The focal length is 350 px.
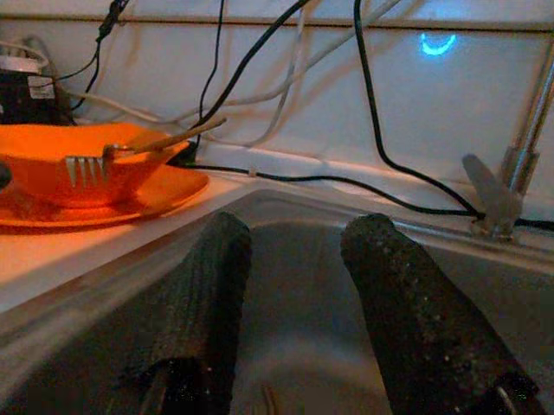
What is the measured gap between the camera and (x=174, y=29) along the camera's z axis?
1.551ft

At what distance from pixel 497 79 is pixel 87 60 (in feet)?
1.902

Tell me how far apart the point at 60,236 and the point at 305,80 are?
0.306 m

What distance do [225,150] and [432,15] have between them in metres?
0.294

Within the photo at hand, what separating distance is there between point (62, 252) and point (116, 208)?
0.253 ft

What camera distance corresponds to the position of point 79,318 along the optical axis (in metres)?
0.183

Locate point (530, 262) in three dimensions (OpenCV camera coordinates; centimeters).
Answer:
(22.4, 5.3, 30.4)

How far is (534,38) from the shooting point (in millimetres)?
324

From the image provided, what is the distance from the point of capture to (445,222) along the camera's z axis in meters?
0.366

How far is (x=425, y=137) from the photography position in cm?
38.4

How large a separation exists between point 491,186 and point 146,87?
467 millimetres

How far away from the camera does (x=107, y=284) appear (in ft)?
0.692

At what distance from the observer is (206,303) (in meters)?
0.064

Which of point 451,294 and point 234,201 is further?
point 234,201

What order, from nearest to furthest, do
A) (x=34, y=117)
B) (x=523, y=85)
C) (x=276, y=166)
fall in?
(x=523, y=85) < (x=276, y=166) < (x=34, y=117)

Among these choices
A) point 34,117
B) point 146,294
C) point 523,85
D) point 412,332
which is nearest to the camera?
point 412,332

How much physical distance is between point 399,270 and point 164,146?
25.2 cm

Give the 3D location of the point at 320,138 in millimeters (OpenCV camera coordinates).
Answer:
(56, -81, 440)

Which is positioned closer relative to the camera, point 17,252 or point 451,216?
point 17,252

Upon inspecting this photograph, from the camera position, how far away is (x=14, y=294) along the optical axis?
0.194m

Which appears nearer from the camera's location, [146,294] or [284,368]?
[146,294]

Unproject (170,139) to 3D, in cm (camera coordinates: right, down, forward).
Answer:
(-8.5, -5.1, 27.9)

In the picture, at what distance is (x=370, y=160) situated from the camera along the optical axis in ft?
1.382
